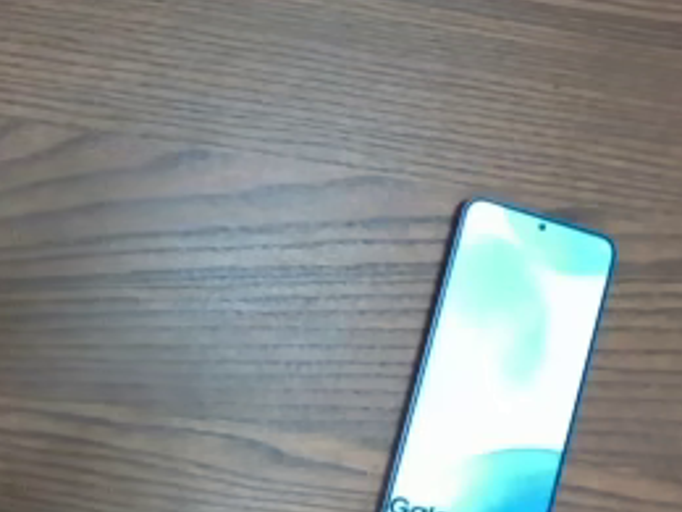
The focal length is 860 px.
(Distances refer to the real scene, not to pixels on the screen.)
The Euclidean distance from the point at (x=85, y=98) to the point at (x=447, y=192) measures 0.170 meters.
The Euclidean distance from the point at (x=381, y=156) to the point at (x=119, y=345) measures 0.147 meters.
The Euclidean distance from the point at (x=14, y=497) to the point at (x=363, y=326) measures 0.171 meters.
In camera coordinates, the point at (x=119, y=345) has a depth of 0.361 meters.
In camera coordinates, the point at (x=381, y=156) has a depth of 0.403 meters.
